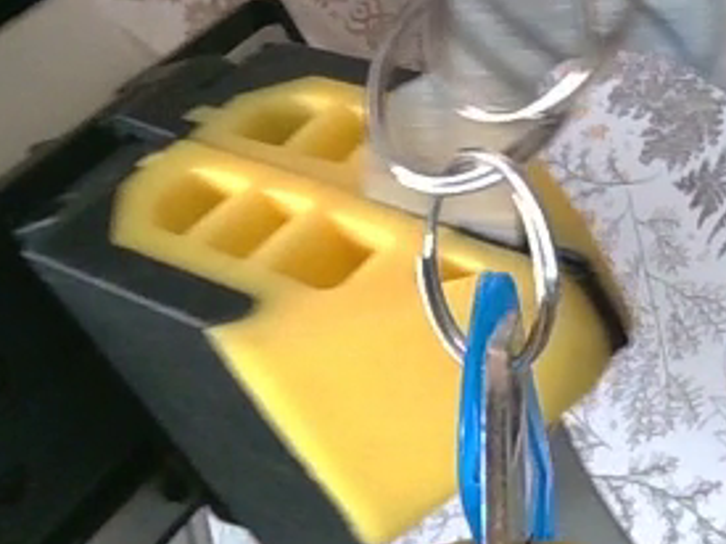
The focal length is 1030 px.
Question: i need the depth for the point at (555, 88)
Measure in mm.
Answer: 93 mm

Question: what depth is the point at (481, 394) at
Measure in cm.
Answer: 8.3 cm

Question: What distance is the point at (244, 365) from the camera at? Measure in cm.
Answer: 11.4 cm

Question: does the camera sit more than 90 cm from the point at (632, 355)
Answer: No

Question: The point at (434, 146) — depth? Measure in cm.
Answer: 11.4 cm

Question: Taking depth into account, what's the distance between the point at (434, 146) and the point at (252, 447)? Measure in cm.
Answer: 4.3 cm

